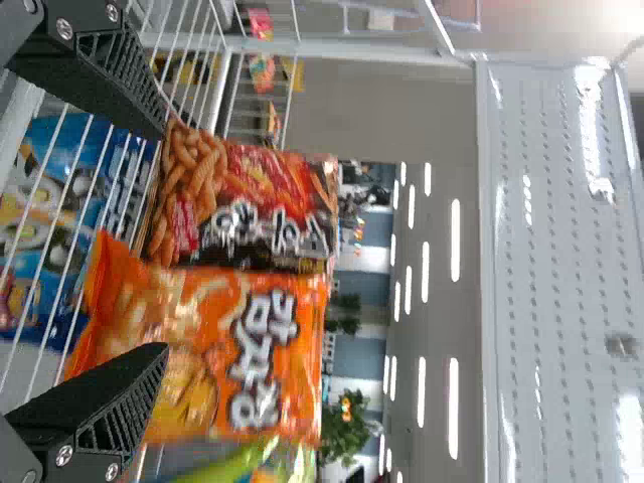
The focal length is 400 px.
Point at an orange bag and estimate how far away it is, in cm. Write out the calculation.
Pixel: (243, 331)
Edges: (87, 328), (320, 375)
Apparent span = √((320 - 87)² + (375 - 328)²) = 238 px
Real span ≈ 20.2 cm
Depth = focal length · real span / apparent span = 400 · 20.2 / 238 = 33.9 cm
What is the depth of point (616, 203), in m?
0.455
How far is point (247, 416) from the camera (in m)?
0.325
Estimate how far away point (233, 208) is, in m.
0.385
